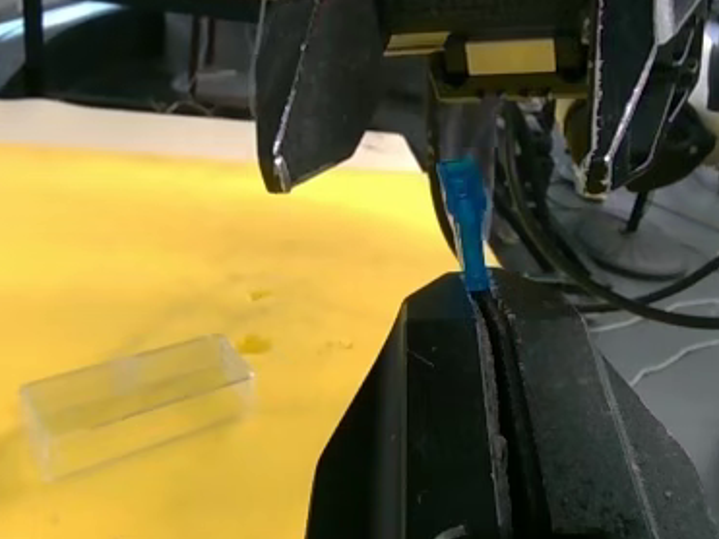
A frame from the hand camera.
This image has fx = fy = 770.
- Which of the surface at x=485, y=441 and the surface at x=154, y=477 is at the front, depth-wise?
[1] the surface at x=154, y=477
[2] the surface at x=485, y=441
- 2
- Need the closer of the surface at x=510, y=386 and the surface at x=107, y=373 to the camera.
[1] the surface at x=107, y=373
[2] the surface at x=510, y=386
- 2
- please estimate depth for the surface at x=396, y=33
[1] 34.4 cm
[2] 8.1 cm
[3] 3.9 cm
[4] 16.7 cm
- 4
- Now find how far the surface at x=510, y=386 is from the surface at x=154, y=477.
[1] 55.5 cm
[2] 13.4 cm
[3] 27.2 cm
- 3
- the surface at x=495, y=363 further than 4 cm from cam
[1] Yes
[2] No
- 1
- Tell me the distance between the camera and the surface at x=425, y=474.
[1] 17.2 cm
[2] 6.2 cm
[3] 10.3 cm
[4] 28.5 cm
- 2
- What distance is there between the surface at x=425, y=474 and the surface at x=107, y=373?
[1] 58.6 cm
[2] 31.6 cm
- 2
